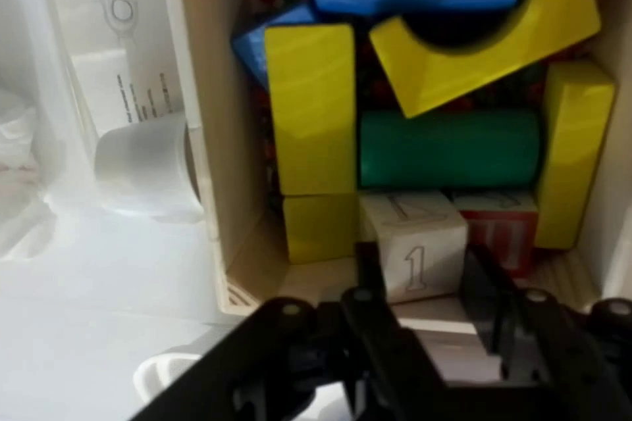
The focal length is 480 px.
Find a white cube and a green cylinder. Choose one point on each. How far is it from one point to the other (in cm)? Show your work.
White cube: pixel (423, 254), depth ≈ 16.3 cm
Green cylinder: pixel (449, 149), depth ≈ 16.7 cm
Offset in the image plane ≈ 3.8 cm
Depth offset = 16.7 - 16.3 = 0.4 cm
Distance = sqrt(offset in the image plane^2 + depth offset^2) = sqrt(3.8^2 + 0.4^2) = 3.8 cm
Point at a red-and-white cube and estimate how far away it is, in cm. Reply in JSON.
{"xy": [505, 235], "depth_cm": 16.9}
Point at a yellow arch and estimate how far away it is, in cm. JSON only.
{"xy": [492, 60], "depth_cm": 15.0}
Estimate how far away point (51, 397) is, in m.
0.333
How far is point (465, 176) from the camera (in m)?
0.170
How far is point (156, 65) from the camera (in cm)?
20.2
